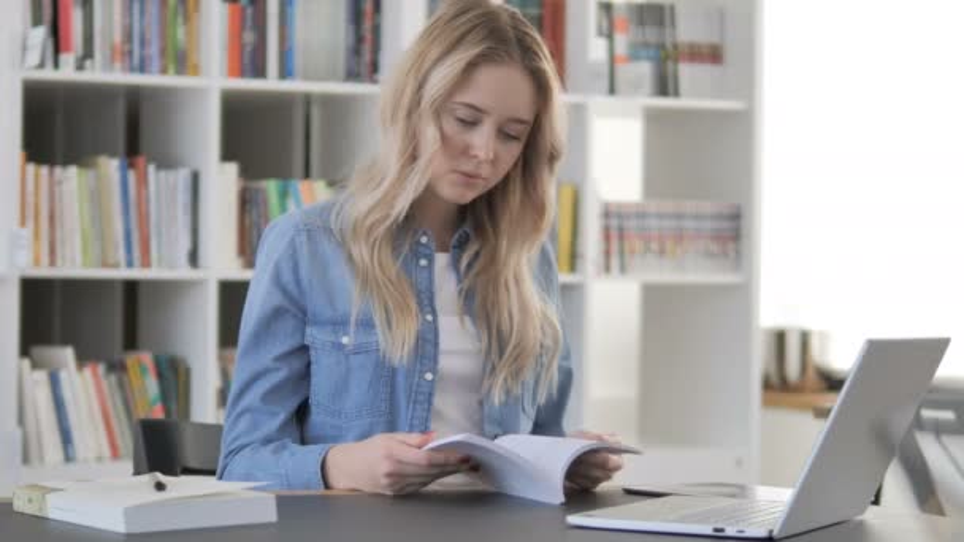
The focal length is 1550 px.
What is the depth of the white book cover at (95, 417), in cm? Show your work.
Edge pixels: (85, 366), (105, 459)
Physical size ≈ 21.1 cm
Size in the image = √((105 − 85)² + (459 − 366)²) = 95 px
Distance = focal length × physical size ÷ size in the image = 1550 × 21.1 ÷ 95 = 344.3 cm
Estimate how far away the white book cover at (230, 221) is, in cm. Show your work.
Edge pixels: (228, 161), (228, 268)
Physical size ≈ 24.2 cm
Size in the image = 268 − 161 = 107 px
Distance = focal length × physical size ÷ size in the image = 1550 × 24.2 ÷ 107 = 350.6 cm
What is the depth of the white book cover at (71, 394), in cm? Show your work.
Edge pixels: (49, 345), (91, 461)
Physical size ≈ 27.2 cm
Size in the image = √((91 − 49)² + (461 − 345)²) = 123 px
Distance = focal length × physical size ÷ size in the image = 1550 × 27.2 ÷ 123 = 342.8 cm
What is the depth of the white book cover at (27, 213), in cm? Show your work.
Edge pixels: (27, 161), (29, 265)
Physical size ≈ 22.4 cm
Size in the image = √((29 − 27)² + (265 − 161)²) = 104 px
Distance = focal length × physical size ÷ size in the image = 1550 × 22.4 ÷ 104 = 333.8 cm
